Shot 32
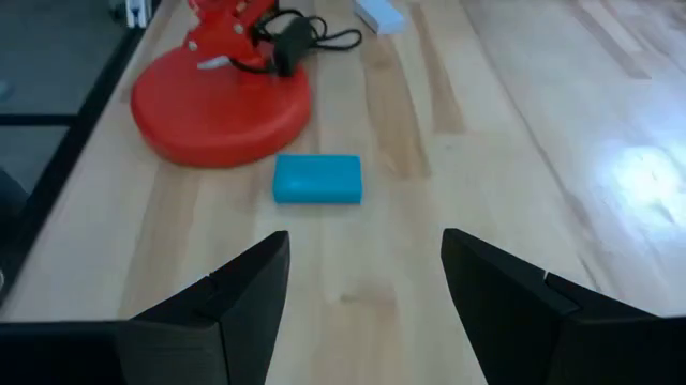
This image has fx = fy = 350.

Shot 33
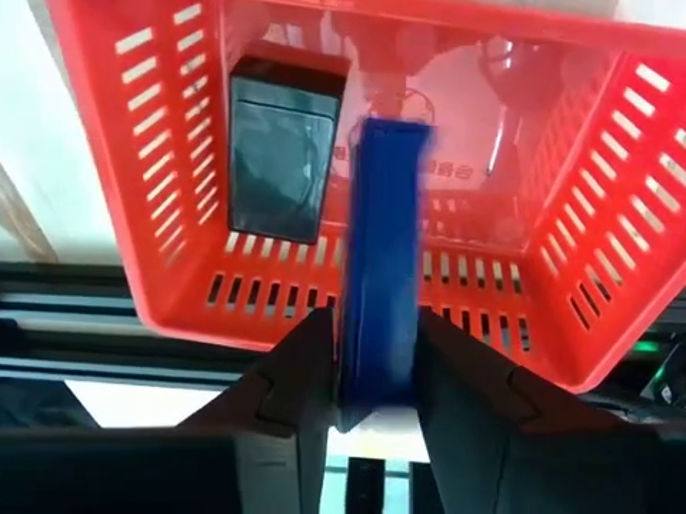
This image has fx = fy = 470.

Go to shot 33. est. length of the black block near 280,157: 6 cm
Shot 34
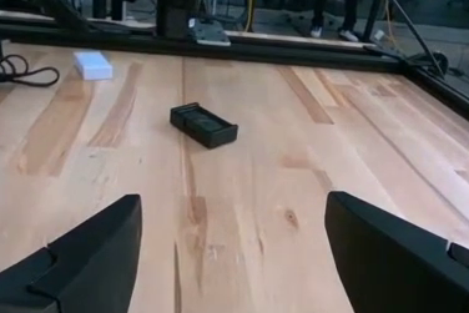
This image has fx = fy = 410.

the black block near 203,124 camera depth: 38 cm
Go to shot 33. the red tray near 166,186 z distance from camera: 14 cm
